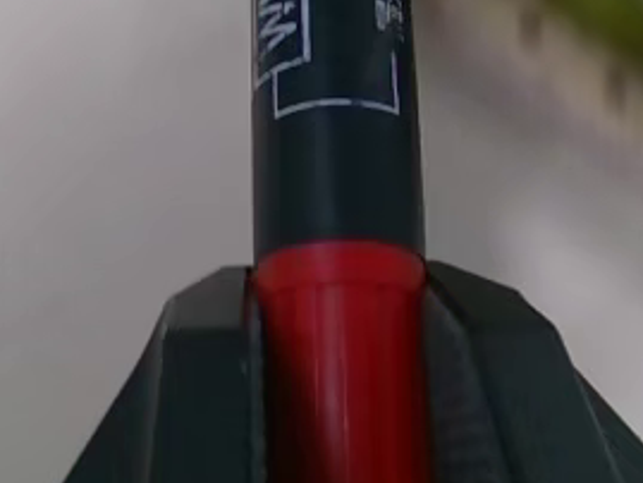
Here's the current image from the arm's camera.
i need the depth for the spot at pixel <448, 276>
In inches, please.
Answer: 3.6
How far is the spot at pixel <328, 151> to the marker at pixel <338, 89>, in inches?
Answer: 0.3
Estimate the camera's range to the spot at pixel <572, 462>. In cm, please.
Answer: 6.7
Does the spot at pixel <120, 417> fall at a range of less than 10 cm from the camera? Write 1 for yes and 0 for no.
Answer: 1
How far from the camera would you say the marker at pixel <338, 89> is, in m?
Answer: 0.097
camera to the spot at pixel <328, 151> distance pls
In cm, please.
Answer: 9.4
